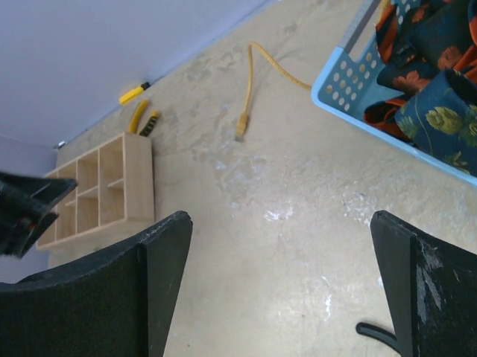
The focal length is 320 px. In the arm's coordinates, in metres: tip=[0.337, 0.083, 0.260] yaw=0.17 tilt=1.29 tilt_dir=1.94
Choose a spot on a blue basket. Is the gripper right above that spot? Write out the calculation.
Blue basket: at (346, 91)
Where the gripper would land: (409, 261)
Gap right in the image ≈ -0.033 m
Gap up in the image ≈ 0.187 m
Image right, in the arm's axes = (cos(yaw), sin(yaw)) = (cos(0.17), sin(0.17)) = (0.986, 0.169)
Image up, in the arm's axes = (-sin(yaw), cos(yaw)) = (-0.169, 0.986)
Move = gap right × image right + gap up × image up = -0.033 × (0.986, 0.169) + 0.187 × (-0.169, 0.986) = (-0.064, 0.179) m
Target = tip + move = (0.337, 0.083) + (-0.064, 0.179) = (0.273, 0.262) m
Distance to move = √((-0.064)² + 0.179²) = 0.190 m
Lined up (within 0.02 m)? 0.190 ≥ 0.02, so no
